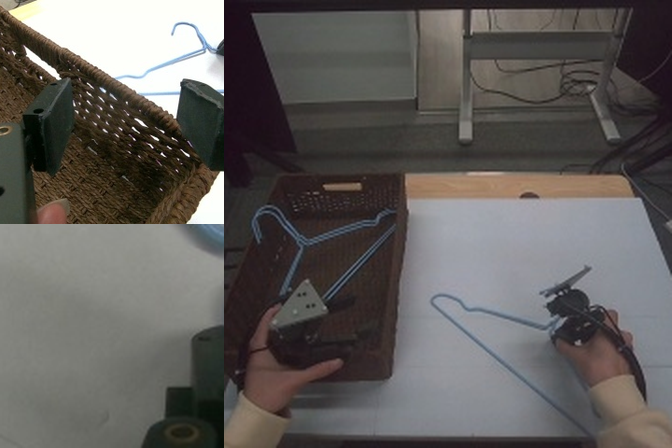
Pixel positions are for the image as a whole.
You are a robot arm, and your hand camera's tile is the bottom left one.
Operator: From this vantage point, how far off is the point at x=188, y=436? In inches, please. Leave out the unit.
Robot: 2.6
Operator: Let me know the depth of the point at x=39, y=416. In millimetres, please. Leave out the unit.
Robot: 118
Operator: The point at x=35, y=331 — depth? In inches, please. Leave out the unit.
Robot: 4.6
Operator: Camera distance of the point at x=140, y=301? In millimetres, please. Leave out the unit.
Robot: 110
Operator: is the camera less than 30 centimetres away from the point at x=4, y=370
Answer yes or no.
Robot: Yes.
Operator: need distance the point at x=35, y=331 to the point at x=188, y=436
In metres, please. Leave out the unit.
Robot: 0.061
